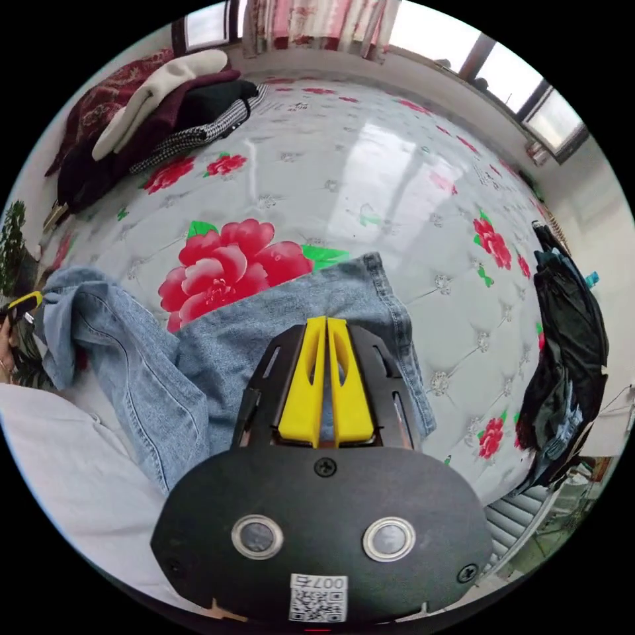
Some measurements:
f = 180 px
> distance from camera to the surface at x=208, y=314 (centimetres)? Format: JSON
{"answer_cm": 16.6}
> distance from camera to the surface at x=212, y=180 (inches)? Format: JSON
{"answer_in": 8.5}
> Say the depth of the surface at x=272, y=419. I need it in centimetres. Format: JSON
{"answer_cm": 6.2}
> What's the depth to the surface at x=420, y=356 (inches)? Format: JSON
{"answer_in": 7.5}
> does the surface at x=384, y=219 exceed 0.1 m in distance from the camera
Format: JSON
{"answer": true}
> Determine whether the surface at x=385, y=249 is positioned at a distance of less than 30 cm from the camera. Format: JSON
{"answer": true}
